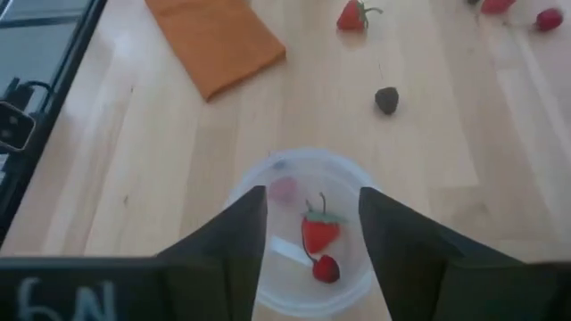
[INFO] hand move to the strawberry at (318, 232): 1.7 cm right, 8.5 cm down and 10.8 cm forward
